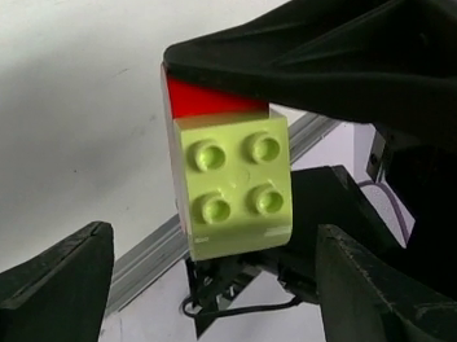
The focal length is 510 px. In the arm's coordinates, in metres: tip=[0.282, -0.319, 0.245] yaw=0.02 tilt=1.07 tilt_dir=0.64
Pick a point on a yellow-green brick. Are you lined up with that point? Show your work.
Yellow-green brick: at (233, 162)
Where the gripper would land if it went straight down: (197, 229)
Error right in the image ≈ 0.009 m
Error up in the image ≈ 0.020 m
Image right, in the arm's axes = (cos(yaw), sin(yaw)) = (cos(0.02), sin(0.02)) = (1.000, 0.020)
Image up, in the arm's axes = (-sin(yaw), cos(yaw)) = (-0.020, 1.000)
Move = error right * image right + error up * image up = 0.009 * (1.000, 0.020) + 0.020 * (-0.020, 1.000) = (0.009, 0.020) m
Goal = tip + move = (0.282, -0.319) + (0.009, 0.020) = (0.291, -0.299) m
Distance to move = sqrt(0.009^2 + 0.020^2) = 0.022 m
Lined up (within 0.02 m)? 0.022 >= 0.02, so no
